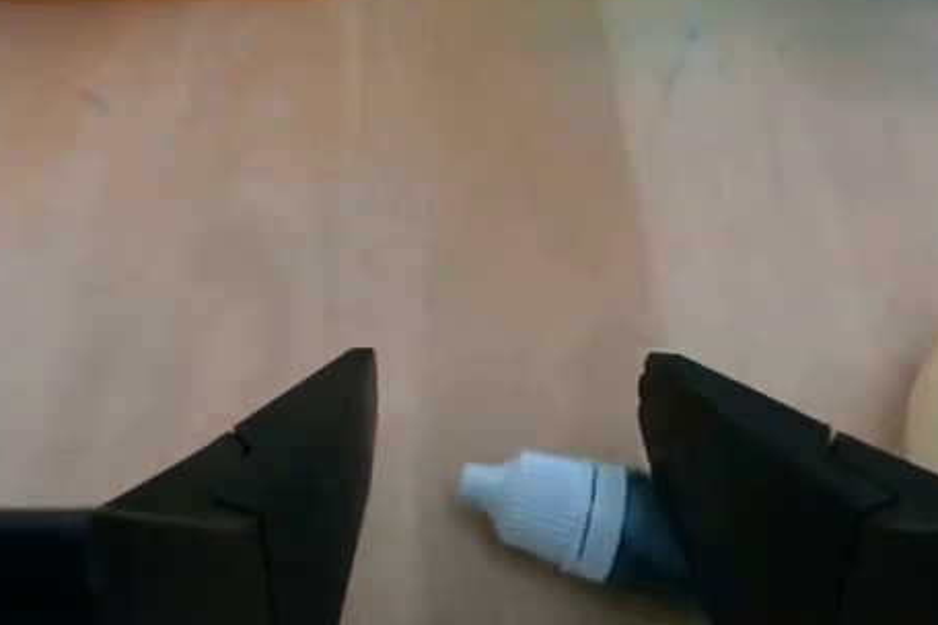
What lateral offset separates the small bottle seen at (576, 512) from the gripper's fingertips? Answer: 1.0 cm to the right
